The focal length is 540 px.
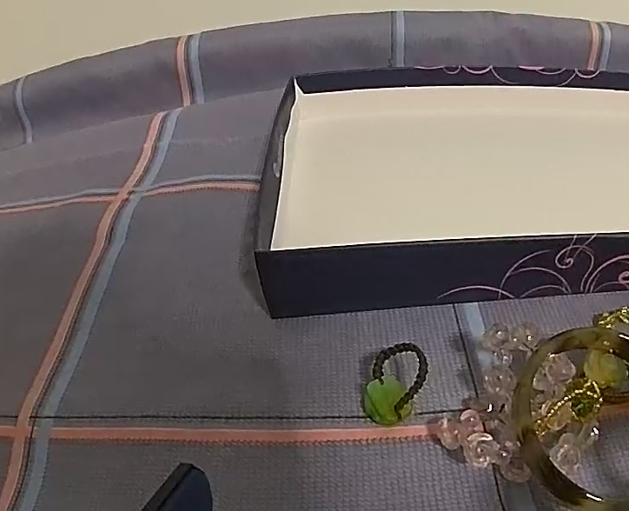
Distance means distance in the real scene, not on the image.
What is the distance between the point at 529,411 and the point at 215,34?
1.249 feet

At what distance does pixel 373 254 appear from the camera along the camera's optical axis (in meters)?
0.186

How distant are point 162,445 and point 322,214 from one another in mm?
134

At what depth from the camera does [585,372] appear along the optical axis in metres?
0.157

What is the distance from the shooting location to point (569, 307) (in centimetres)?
19.2

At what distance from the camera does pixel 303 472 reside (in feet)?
0.501

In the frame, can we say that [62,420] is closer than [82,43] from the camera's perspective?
Yes

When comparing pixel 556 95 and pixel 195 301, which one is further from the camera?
pixel 556 95

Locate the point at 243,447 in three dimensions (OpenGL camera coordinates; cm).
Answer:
(-2.4, -6.0, -16.2)

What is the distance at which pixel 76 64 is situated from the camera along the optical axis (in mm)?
423

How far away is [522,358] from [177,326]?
13.4 centimetres

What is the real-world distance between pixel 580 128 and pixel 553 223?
11.8cm

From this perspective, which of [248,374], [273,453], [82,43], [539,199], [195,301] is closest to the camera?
[273,453]

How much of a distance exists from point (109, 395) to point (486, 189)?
0.199 m

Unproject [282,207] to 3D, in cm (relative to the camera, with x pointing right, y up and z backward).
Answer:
(-1.6, 2.4, -26.6)

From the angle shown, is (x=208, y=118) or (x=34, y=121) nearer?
(x=208, y=118)

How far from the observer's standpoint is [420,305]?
201mm

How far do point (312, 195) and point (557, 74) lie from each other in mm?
192

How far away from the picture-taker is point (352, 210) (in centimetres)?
25.6

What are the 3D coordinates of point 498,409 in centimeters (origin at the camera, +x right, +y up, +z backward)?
(5.8, -4.9, -15.7)

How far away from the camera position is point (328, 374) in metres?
0.181

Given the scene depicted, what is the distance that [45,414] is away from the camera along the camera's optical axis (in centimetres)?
18.1

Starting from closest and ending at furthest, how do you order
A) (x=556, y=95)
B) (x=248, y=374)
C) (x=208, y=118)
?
(x=248, y=374), (x=556, y=95), (x=208, y=118)
